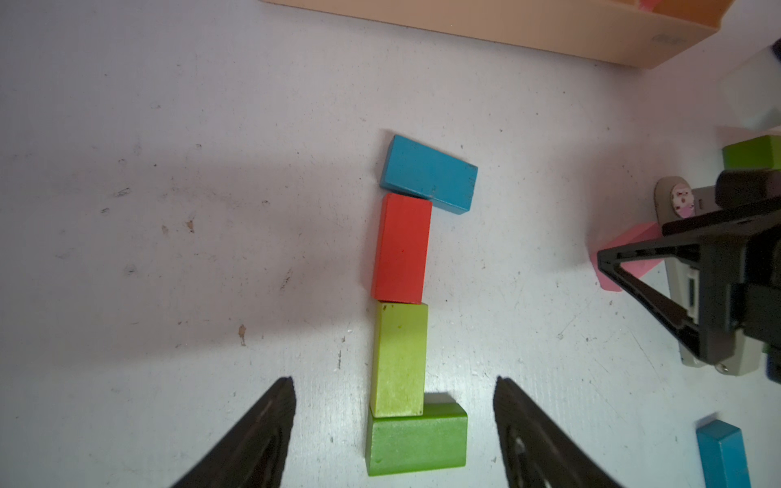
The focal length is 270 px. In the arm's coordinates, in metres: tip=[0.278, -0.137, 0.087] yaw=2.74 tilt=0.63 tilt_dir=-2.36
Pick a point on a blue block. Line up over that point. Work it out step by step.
Blue block: pixel (429, 173)
Where the gripper would land: (359, 343)
Gap right in the picture: about 0.040 m
Gap up in the picture: about 0.096 m
Picture right, in the arm's axes = (cos(yaw), sin(yaw)) = (cos(2.74), sin(2.74)) = (-0.920, 0.391)
Picture up, in the arm's axes = (-sin(yaw), cos(yaw)) = (-0.391, -0.920)
Move = gap right * picture right + gap up * picture up = 0.040 * (-0.920, 0.391) + 0.096 * (-0.391, -0.920) = (-0.074, -0.073) m
New position = tip + move = (0.278, -0.137) + (-0.074, -0.073) = (0.204, -0.210) m
Length of the move = sqrt((-0.074)^2 + (-0.073)^2) = 0.104 m
Lined up already (within 0.02 m)? 0.104 >= 0.02, so no
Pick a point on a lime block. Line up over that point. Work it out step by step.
Lime block: pixel (399, 359)
Where the gripper would land: (359, 343)
Gap right in the picture: about 0.022 m
Gap up in the picture: about -0.007 m
Picture right, in the arm's axes = (cos(yaw), sin(yaw)) = (cos(2.74), sin(2.74)) = (-0.920, 0.391)
Picture up, in the arm's axes = (-sin(yaw), cos(yaw)) = (-0.391, -0.920)
Move = gap right * picture right + gap up * picture up = 0.022 * (-0.920, 0.391) + (-0.007) * (-0.391, -0.920) = (-0.018, 0.015) m
New position = tip + move = (0.278, -0.137) + (-0.018, 0.015) = (0.260, -0.122) m
Length of the move = sqrt((-0.018)^2 + 0.015^2) = 0.023 m
Lined up already (within 0.02 m)? 0.023 >= 0.02, so no
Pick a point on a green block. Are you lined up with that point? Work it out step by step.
Green block: pixel (416, 438)
Where the gripper would land: (359, 343)
Gap right in the picture: about 0.032 m
Gap up in the picture: about -0.049 m
Picture right, in the arm's axes = (cos(yaw), sin(yaw)) = (cos(2.74), sin(2.74)) = (-0.920, 0.391)
Picture up, in the arm's axes = (-sin(yaw), cos(yaw)) = (-0.391, -0.920)
Move = gap right * picture right + gap up * picture up = 0.032 * (-0.920, 0.391) + (-0.049) * (-0.391, -0.920) = (-0.010, 0.058) m
New position = tip + move = (0.278, -0.137) + (-0.010, 0.058) = (0.268, -0.079) m
Length of the move = sqrt((-0.010)^2 + 0.058^2) = 0.059 m
Lined up (within 0.02 m)? 0.059 >= 0.02, so no
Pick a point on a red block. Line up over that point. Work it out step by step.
Red block: pixel (401, 249)
Where the gripper would land: (359, 343)
Gap right in the picture: about 0.022 m
Gap up in the picture: about 0.052 m
Picture right, in the arm's axes = (cos(yaw), sin(yaw)) = (cos(2.74), sin(2.74)) = (-0.920, 0.391)
Picture up, in the arm's axes = (-sin(yaw), cos(yaw)) = (-0.391, -0.920)
Move = gap right * picture right + gap up * picture up = 0.022 * (-0.920, 0.391) + 0.052 * (-0.391, -0.920) = (-0.041, -0.039) m
New position = tip + move = (0.278, -0.137) + (-0.041, -0.039) = (0.237, -0.176) m
Length of the move = sqrt((-0.041)^2 + (-0.039)^2) = 0.057 m
Lined up already (within 0.02 m)? 0.057 >= 0.02, so no
